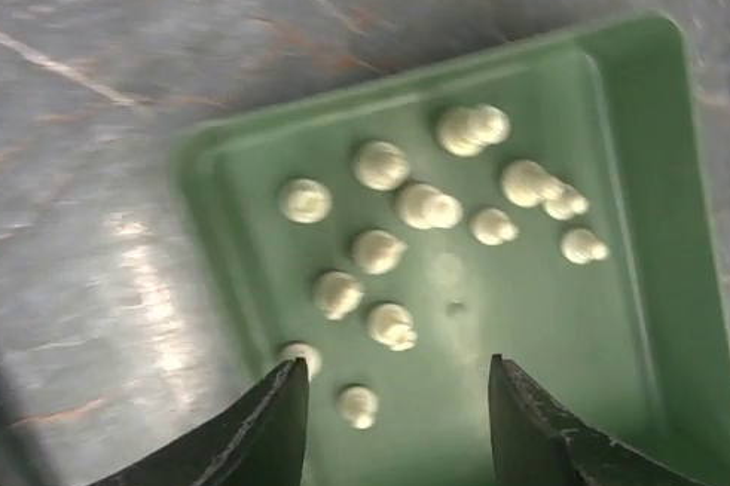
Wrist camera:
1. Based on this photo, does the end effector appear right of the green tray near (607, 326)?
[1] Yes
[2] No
[2] No
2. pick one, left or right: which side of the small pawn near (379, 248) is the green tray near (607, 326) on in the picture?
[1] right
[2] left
[1] right
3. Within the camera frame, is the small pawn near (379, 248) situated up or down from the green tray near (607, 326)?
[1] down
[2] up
[2] up
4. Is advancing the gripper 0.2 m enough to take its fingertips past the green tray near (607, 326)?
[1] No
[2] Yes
[2] Yes
